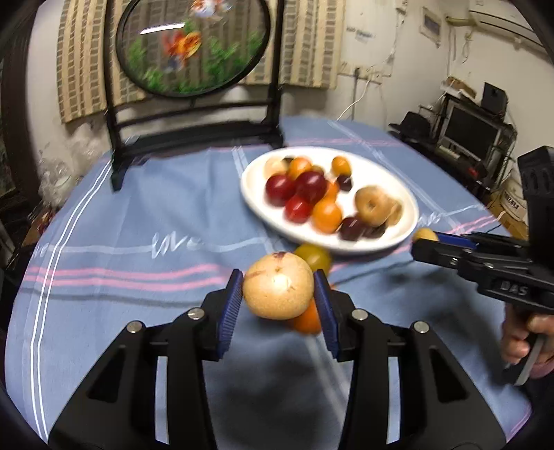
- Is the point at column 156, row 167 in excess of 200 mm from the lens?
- yes
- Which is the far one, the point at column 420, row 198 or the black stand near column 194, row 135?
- the black stand near column 194, row 135
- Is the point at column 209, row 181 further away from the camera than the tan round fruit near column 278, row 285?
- yes
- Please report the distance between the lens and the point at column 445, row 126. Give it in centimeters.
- 107.7 cm
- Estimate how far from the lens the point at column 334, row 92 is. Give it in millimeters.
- 1009 mm
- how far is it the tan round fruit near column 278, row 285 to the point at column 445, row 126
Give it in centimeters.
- 172.4 cm
